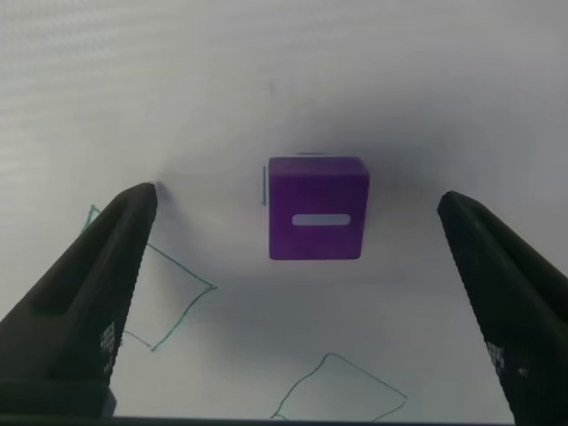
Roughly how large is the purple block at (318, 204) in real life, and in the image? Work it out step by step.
True size ≈ 3.2 cm
Opposite edges: (318, 157), (318, 258)
Apparent size = 258 − 157 = 101 px
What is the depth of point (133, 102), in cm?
11.5
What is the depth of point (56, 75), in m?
0.111
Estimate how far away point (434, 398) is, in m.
0.177
